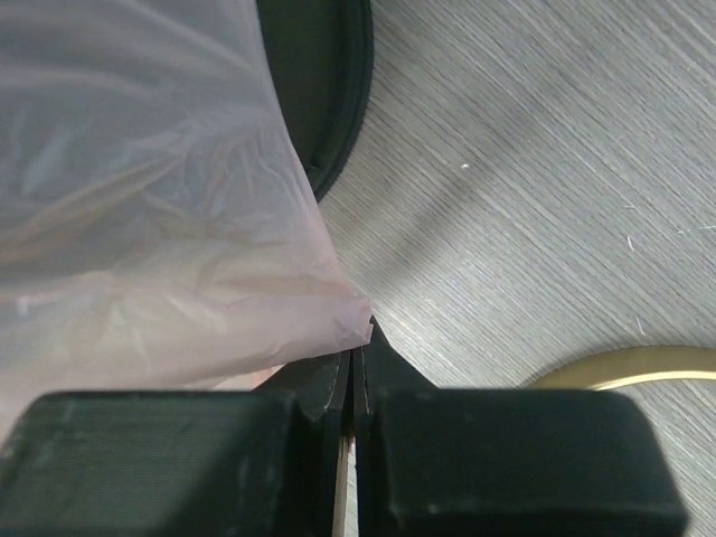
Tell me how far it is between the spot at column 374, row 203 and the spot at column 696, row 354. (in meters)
0.189 metres
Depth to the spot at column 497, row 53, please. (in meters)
0.214 metres
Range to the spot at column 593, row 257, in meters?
0.232 metres
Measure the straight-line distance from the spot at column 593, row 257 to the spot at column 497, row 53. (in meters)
0.117 metres
